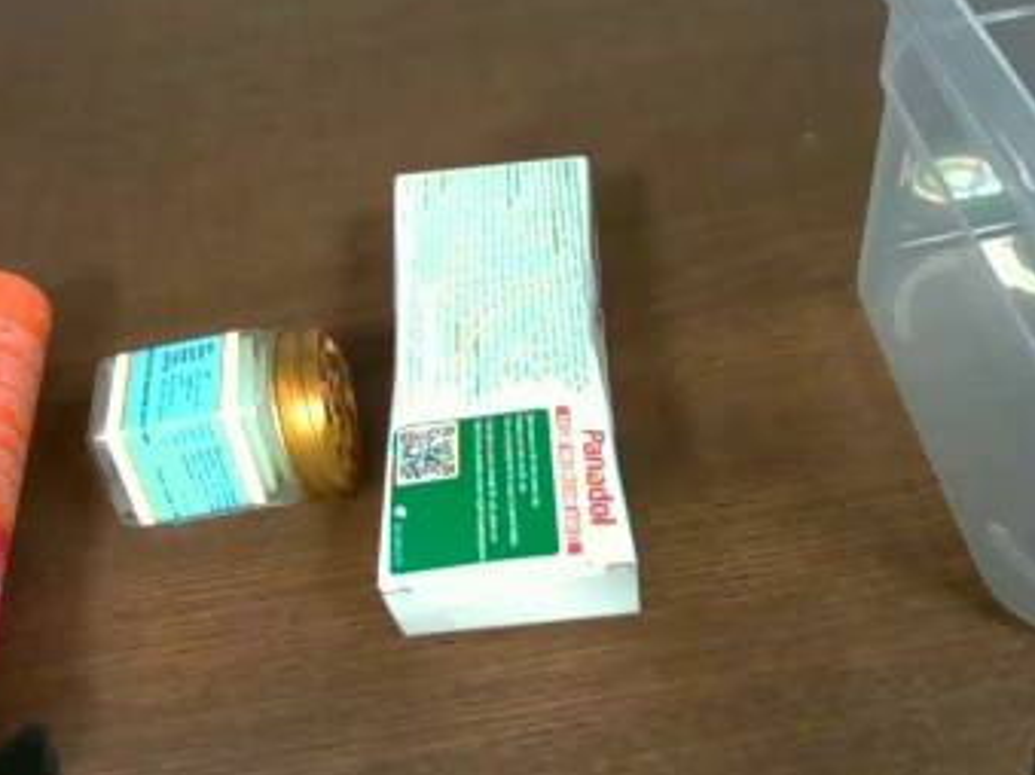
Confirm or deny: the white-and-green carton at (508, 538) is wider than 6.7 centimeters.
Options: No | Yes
No
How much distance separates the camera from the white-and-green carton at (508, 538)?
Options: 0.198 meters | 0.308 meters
0.198 meters
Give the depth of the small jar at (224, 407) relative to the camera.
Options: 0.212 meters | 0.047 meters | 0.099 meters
0.212 meters
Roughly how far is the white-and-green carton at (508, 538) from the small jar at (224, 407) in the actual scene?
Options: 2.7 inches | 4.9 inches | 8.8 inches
2.7 inches
